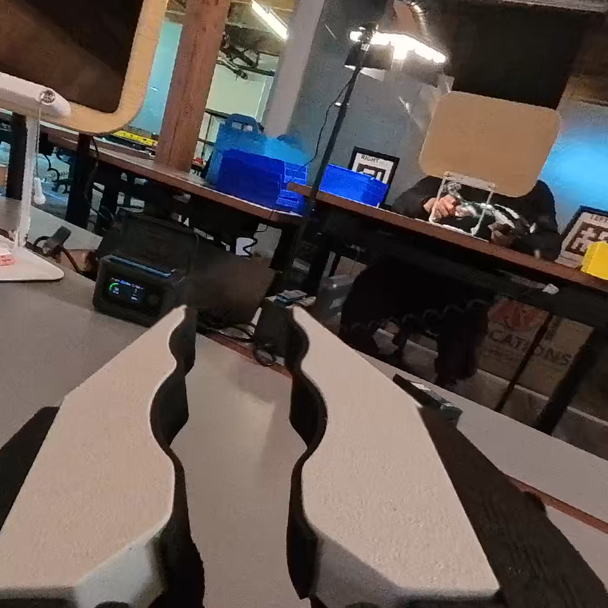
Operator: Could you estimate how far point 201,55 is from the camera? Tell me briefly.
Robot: 2.84 m, roughly.
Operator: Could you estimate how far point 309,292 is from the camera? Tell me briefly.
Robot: 2.17 m, roughly.
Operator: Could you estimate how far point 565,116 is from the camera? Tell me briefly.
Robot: 3.54 m, roughly.
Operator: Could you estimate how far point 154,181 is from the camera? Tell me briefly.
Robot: 2.06 m, roughly.
